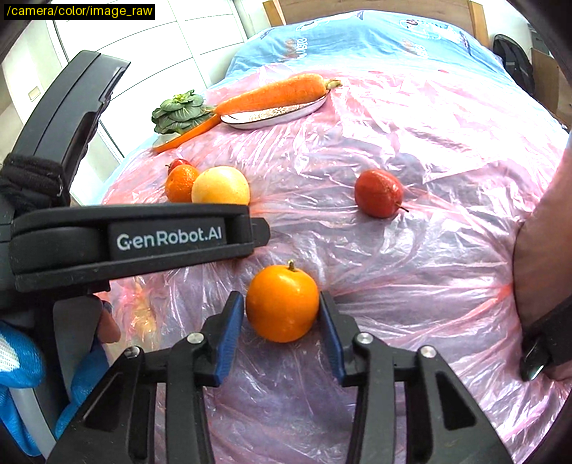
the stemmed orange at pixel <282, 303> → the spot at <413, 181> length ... 12.6 cm
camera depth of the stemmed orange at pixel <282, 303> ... 9.6 cm
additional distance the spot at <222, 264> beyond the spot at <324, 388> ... 6.5 cm
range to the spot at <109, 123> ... 64.8 cm
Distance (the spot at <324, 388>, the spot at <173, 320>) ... 10.9 cm
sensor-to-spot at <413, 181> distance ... 13.4 cm
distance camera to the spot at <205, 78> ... 102.8 cm
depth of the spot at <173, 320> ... 13.6 cm
